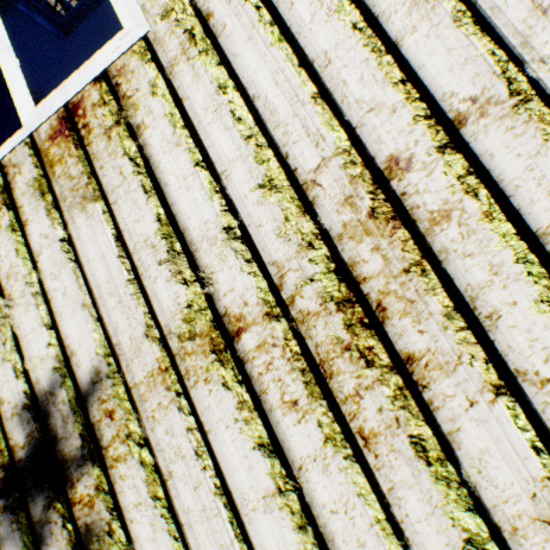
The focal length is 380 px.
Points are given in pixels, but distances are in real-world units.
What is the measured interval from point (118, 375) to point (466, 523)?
1281 millimetres

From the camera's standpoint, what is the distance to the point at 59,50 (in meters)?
4.33

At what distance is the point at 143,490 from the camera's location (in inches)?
61.1

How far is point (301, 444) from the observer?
4.50 ft

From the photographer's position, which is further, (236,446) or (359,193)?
(236,446)

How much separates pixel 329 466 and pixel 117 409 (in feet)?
2.84

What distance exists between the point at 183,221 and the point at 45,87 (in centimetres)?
491

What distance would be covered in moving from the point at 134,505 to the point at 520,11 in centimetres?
219

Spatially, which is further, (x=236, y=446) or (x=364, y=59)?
(x=236, y=446)

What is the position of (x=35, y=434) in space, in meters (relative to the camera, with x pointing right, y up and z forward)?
(-1.10, -0.72, 1.71)

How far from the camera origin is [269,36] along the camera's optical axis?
4.49 feet

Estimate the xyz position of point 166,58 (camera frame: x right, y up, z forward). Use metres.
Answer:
(-0.46, 0.92, 1.49)

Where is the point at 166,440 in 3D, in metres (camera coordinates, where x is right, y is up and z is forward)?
(-0.43, -0.63, 1.52)

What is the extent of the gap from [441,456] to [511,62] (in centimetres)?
120

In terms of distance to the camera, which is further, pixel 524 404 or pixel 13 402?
pixel 13 402

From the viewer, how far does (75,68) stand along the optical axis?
4.69 metres

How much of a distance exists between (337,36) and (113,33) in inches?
181

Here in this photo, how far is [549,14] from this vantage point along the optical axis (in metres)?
1.14

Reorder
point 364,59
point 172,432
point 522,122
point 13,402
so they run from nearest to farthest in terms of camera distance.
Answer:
point 522,122, point 364,59, point 172,432, point 13,402

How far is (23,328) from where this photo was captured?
1730 mm

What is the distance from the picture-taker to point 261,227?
139 cm

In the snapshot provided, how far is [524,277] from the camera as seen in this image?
1180 millimetres

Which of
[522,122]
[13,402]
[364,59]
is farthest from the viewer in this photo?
[13,402]
